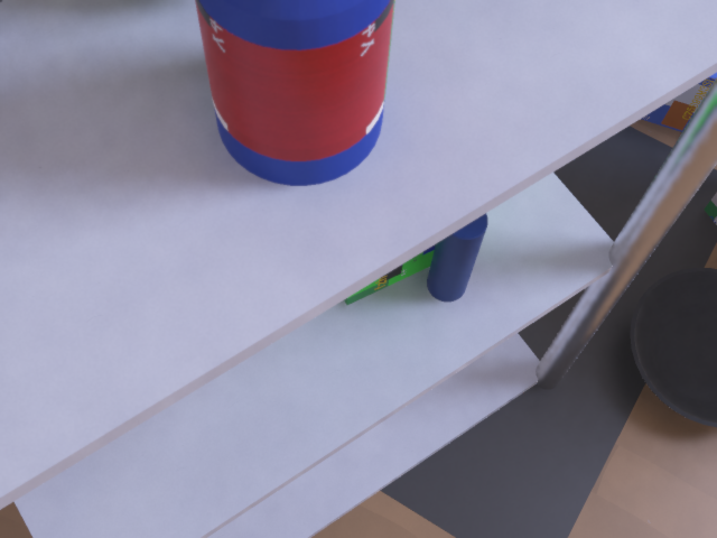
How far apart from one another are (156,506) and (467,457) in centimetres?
27.6

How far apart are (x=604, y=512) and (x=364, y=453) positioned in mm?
168

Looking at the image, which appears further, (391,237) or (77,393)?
(391,237)

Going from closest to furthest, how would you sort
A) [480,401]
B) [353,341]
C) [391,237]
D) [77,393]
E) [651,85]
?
1. [77,393]
2. [391,237]
3. [651,85]
4. [353,341]
5. [480,401]

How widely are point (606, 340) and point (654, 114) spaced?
20.0cm

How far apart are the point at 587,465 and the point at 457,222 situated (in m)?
0.41

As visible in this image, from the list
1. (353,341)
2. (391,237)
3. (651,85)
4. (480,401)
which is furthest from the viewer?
(480,401)

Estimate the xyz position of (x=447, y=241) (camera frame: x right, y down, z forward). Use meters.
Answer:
(0.041, -0.013, 0.437)

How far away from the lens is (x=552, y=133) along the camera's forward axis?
31.3cm

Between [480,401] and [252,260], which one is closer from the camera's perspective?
[252,260]

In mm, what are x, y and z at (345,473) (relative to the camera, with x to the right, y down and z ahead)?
(-9, 138, 646)

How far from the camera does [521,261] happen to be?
0.51m

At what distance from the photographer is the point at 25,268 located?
28.6 cm

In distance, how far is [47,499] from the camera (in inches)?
17.51

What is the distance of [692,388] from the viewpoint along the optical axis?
2.248 ft

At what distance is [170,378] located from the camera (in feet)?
0.90

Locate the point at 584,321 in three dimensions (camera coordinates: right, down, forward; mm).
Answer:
(135, 31, 571)

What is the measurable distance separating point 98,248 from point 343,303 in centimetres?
21.6

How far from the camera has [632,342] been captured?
2.198ft

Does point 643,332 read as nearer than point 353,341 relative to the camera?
No

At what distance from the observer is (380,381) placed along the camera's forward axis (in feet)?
1.56

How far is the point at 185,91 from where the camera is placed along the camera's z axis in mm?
315

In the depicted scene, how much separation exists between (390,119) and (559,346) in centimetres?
34.3
